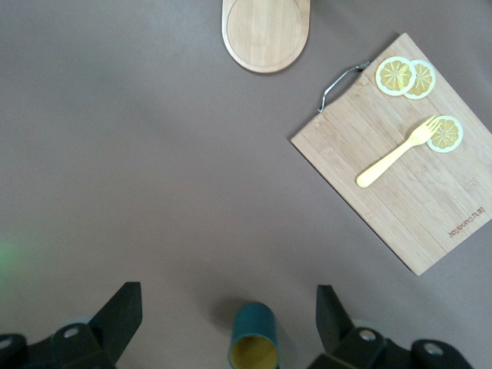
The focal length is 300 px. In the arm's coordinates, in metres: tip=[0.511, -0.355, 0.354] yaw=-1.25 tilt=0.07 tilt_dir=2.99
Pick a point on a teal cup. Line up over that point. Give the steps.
Teal cup: at (254, 349)
Where the gripper would land: (248, 193)
Error right in the image ≈ 0.005 m
Error up in the image ≈ -0.274 m
Image right, in the arm's axes = (cos(yaw), sin(yaw)) = (cos(-1.25), sin(-1.25)) = (0.315, -0.949)
Image up, in the arm's axes = (-sin(yaw), cos(yaw)) = (0.949, 0.315)
Move = error right × image right + error up × image up = 0.005 × (0.315, -0.949) + (-0.274) × (0.949, 0.315) = (-0.258, -0.091) m
New position = tip + move = (0.511, -0.355) + (-0.258, -0.091) = (0.253, -0.446) m
Length of the move = √((-0.258)² + (-0.091)²) = 0.274 m
Already lined up (within 0.02 m)? 0.274 ≥ 0.02, so no
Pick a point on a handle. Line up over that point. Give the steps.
Handle: at (378, 168)
Where the gripper would land: (248, 193)
Error right in the image ≈ 0.214 m
Error up in the image ≈ 0.041 m
Image right, in the arm's axes = (cos(yaw), sin(yaw)) = (cos(-1.25), sin(-1.25)) = (0.315, -0.949)
Image up, in the arm's axes = (-sin(yaw), cos(yaw)) = (0.949, 0.315)
Move = error right × image right + error up × image up = 0.214 × (0.315, -0.949) + 0.041 × (0.949, 0.315) = (0.106, -0.190) m
New position = tip + move = (0.511, -0.355) + (0.106, -0.190) = (0.617, -0.545) m
Length of the move = √(0.106² + (-0.190)²) = 0.218 m
Already lined up (within 0.02 m)? 0.218 ≥ 0.02, so no
